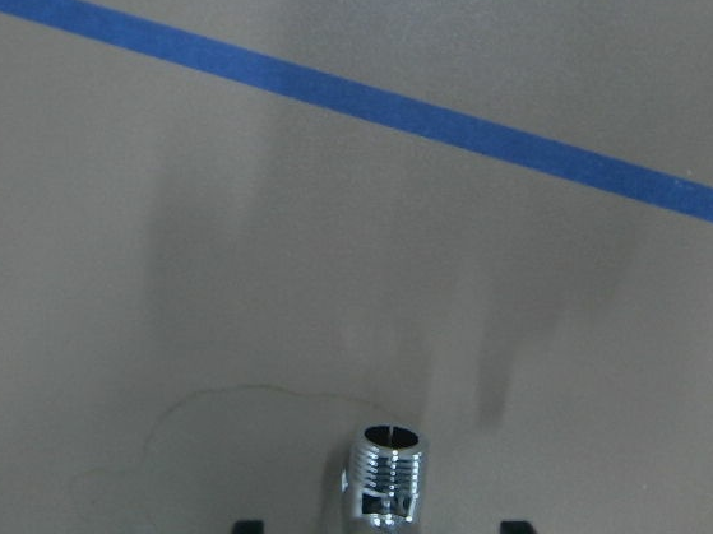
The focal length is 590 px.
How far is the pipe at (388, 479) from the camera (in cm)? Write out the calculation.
Actual span ≈ 2.1 cm
Opposite edges: (342, 475), (421, 482)
Span in the image = √((421 − 342)² + (482 − 475)²) = 79 px
Depth = focal length × actual span ÷ span in the image = 590 × 2.1 ÷ 79 = 15.7 cm
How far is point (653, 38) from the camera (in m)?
0.175
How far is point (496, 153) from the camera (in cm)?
17.8
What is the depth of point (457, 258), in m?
0.182
